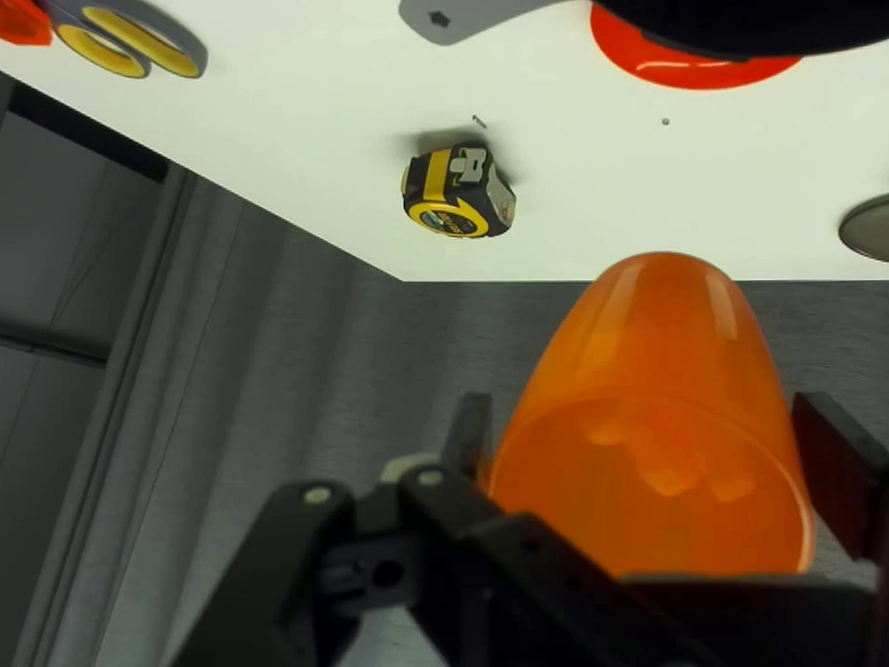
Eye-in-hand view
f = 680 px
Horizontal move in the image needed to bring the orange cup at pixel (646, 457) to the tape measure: left.
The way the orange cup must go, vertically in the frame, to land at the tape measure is up.
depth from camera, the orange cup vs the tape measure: closer
